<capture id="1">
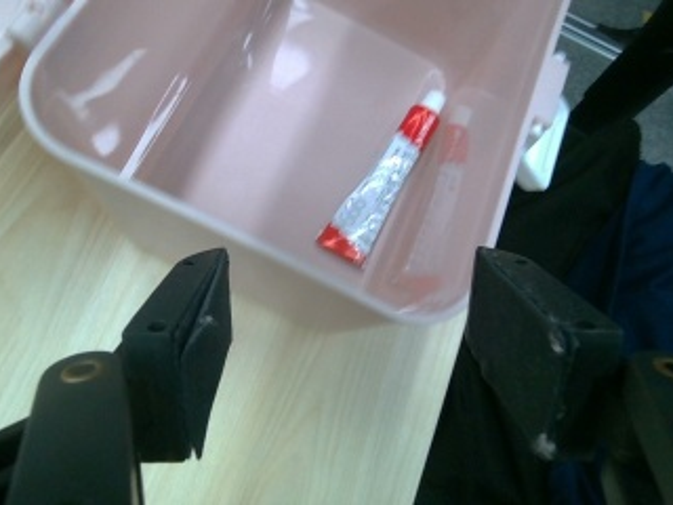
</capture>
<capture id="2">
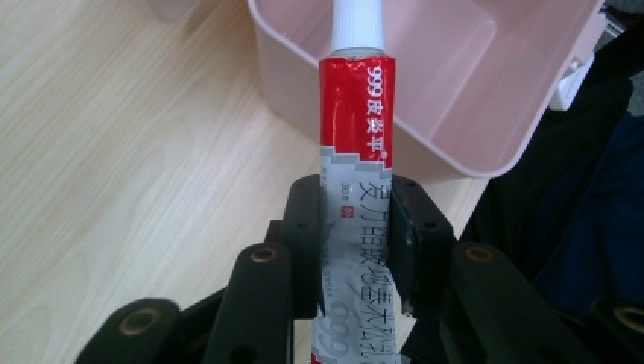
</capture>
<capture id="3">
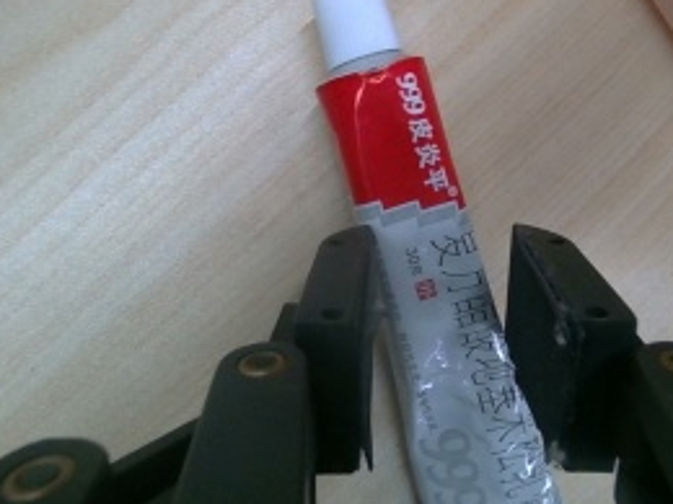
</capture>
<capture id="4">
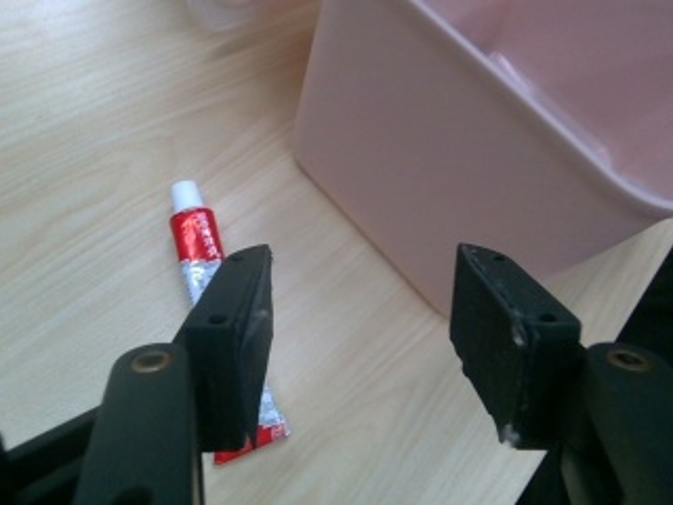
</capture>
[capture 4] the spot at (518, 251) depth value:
17.8 centimetres.
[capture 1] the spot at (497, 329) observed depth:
9.2 centimetres.
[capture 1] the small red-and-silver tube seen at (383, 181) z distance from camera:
28.1 centimetres.
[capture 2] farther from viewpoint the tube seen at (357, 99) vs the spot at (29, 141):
The spot at (29, 141).
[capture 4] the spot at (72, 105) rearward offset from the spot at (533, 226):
7.5 centimetres.
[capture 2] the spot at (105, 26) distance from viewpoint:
25.6 centimetres.
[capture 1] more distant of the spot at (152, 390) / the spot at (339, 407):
The spot at (339, 407).
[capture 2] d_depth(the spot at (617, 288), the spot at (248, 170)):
5.6 centimetres.
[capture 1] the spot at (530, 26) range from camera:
21.8 centimetres.
